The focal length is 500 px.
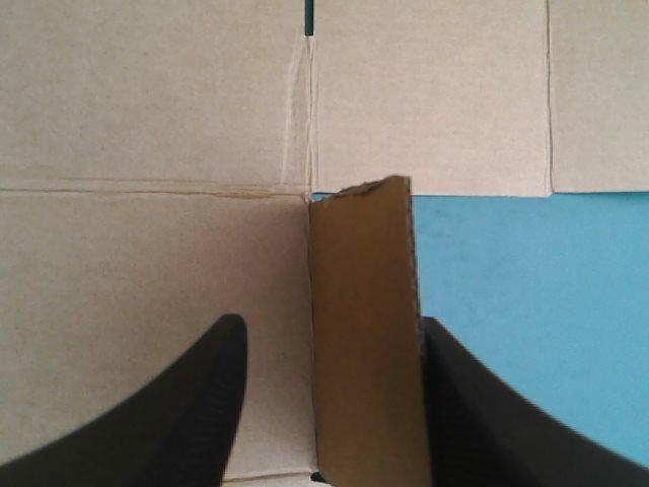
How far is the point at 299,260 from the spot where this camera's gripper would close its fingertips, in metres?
0.070

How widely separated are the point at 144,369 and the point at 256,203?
0.070 metres

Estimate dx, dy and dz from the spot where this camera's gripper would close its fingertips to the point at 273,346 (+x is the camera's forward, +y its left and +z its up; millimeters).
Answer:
(64, 20, -15)

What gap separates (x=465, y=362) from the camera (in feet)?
0.316

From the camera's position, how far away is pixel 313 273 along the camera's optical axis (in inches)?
7.33

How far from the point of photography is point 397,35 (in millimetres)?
204

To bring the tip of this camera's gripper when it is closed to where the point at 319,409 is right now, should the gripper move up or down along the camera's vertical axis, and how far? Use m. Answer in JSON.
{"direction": "down", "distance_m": 0.035}

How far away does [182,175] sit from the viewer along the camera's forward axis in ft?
0.594

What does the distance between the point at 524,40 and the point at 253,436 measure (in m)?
0.196

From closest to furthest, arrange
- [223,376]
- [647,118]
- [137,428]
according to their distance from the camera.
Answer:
[137,428] → [223,376] → [647,118]

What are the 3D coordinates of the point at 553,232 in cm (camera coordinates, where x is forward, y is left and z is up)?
(21.8, -9.9, -0.6)

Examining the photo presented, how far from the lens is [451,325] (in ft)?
0.672

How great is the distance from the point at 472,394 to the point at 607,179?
0.587ft

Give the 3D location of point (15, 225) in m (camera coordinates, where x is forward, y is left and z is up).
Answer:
(0.168, 0.102, -0.002)

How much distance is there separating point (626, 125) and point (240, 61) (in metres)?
0.173

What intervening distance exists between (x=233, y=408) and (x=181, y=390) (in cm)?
2.9

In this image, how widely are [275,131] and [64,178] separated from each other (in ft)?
0.245

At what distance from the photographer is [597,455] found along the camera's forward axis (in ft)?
0.224

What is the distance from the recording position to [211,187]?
0.183 m

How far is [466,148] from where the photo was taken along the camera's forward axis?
0.209 meters

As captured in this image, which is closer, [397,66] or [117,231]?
[117,231]

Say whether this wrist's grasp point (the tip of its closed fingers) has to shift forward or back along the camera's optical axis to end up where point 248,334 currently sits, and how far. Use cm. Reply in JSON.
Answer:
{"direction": "forward", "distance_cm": 6.2}

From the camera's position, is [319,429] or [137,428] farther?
[319,429]

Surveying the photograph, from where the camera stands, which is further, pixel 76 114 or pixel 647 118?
pixel 647 118

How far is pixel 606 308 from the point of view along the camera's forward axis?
222 millimetres

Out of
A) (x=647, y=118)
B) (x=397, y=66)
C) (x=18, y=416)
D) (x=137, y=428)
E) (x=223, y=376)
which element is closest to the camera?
(x=137, y=428)

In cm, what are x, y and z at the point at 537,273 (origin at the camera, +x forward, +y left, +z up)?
(21.5, -9.1, -2.3)
